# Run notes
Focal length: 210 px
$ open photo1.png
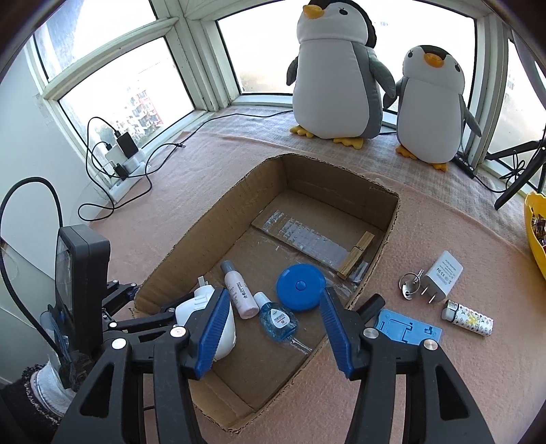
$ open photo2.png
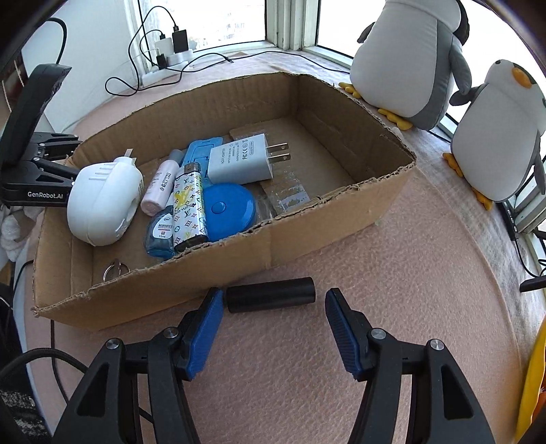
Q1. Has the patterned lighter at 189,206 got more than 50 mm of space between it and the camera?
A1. Yes

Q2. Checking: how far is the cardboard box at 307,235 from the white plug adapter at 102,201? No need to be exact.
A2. 134 mm

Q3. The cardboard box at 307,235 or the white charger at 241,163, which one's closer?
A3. The cardboard box

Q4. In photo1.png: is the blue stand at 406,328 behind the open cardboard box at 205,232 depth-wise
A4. No

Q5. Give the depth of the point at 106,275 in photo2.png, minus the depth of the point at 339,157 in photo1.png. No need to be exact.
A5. -202 mm

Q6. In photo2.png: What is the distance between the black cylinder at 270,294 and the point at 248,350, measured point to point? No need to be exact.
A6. 38 mm

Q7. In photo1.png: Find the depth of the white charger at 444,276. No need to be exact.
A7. 166 mm

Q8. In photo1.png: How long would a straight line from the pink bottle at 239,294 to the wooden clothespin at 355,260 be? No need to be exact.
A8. 122 mm

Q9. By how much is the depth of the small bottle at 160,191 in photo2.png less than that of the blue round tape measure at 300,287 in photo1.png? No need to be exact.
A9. 60 mm

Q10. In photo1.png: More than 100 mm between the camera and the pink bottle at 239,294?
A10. Yes

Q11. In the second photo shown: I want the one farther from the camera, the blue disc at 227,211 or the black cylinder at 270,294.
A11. The blue disc

